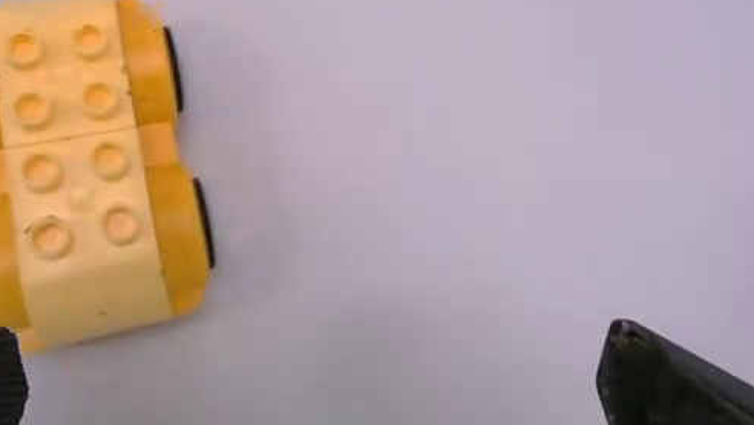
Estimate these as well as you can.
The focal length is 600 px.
Query: Which way should you move, and how far in each direction, so you point directly at the yellow car in m? Just the number. Count right and up as positive.
Result: (-0.054, 0.003)
Query: what's the forward distance to the yellow car from the fingertips along the approach axis
Answer in m. Just the number.
Result: 0.056
